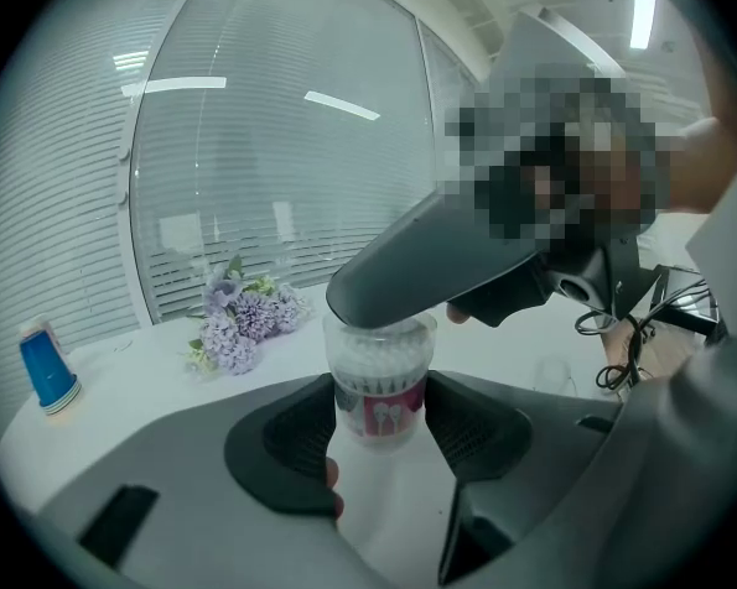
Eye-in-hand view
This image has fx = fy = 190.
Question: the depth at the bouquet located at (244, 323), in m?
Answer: Approx. 0.206 m

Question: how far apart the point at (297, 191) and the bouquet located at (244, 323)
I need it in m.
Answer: Approx. 0.378 m

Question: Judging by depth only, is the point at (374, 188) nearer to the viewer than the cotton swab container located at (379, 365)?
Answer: Nope

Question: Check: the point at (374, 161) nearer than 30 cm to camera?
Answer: Nope

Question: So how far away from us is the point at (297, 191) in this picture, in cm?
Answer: Approx. 42.8 cm

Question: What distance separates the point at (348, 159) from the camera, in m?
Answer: Approx. 0.483 m

